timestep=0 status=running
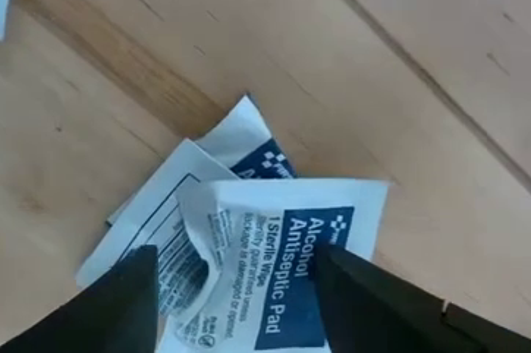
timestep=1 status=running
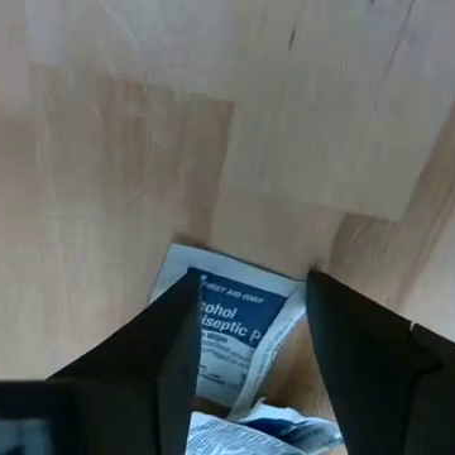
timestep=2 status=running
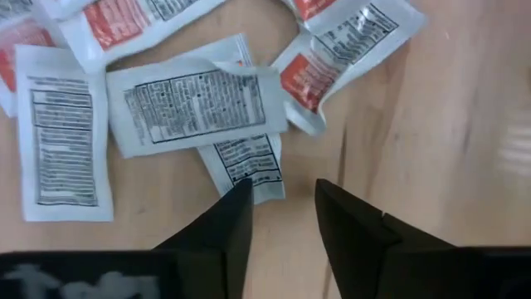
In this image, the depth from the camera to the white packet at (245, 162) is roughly 10.5cm.
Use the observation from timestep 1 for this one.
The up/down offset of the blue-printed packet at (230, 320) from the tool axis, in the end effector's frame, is 0.7cm down.
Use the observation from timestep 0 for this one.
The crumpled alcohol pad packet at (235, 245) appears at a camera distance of 10.2cm.
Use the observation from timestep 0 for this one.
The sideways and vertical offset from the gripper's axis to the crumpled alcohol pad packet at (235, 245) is 0.4cm left and 0.9cm up.
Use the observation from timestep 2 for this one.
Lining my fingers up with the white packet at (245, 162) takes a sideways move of 1.8cm left.
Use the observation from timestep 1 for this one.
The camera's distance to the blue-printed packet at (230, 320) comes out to 11.2cm.
